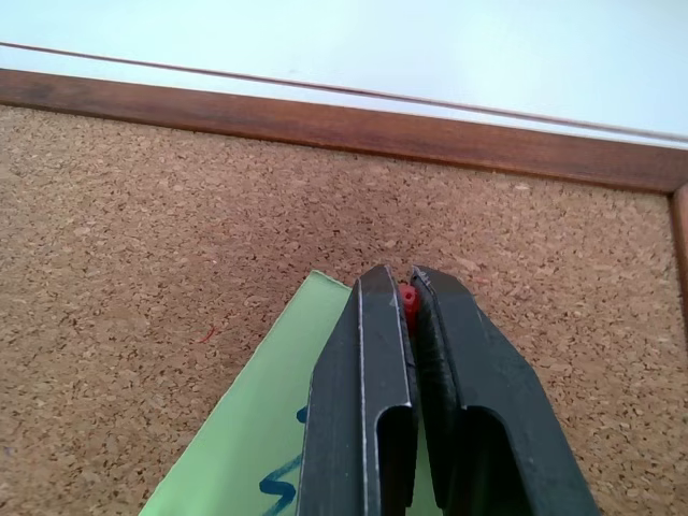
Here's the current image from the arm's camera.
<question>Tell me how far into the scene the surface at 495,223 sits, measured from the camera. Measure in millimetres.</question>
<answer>approximately 116 mm</answer>
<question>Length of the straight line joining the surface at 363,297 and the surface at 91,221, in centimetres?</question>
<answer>approximately 9.2 cm</answer>
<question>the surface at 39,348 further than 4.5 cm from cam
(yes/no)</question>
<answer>yes</answer>
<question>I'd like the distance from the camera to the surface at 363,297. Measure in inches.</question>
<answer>approximately 3.3 in</answer>
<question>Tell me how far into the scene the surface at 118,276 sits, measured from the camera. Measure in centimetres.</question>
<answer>approximately 11.6 cm</answer>
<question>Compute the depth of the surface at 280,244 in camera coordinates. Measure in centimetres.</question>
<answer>approximately 11.8 cm</answer>
